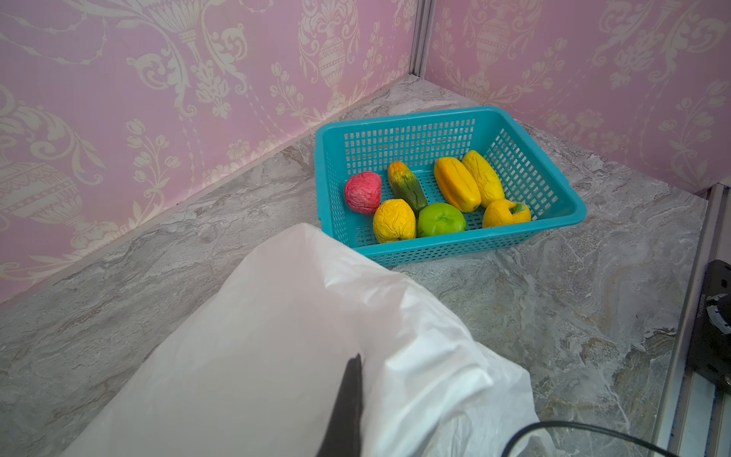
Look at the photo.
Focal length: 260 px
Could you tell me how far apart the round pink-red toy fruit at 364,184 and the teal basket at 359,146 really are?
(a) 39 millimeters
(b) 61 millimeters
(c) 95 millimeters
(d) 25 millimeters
(c)

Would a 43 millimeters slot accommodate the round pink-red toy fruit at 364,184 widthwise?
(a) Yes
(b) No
(b)

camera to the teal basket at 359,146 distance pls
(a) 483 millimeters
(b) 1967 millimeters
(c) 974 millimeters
(a)

